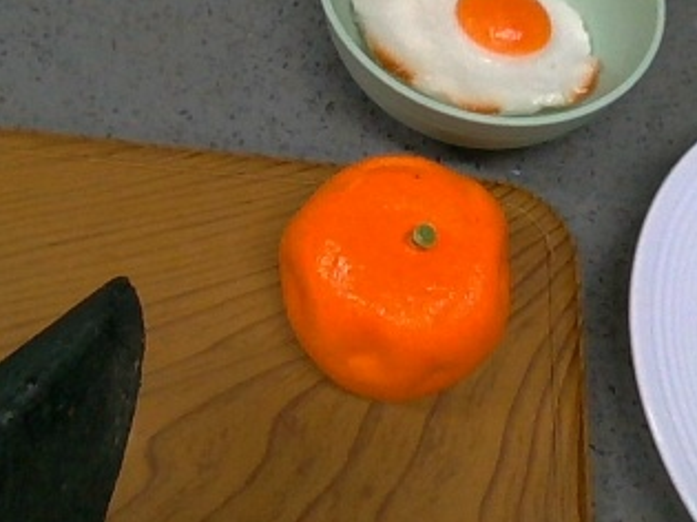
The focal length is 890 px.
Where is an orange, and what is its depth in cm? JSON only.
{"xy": [394, 273], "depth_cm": 25.4}
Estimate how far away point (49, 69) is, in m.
0.35
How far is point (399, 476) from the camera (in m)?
0.28
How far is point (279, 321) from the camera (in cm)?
30.0
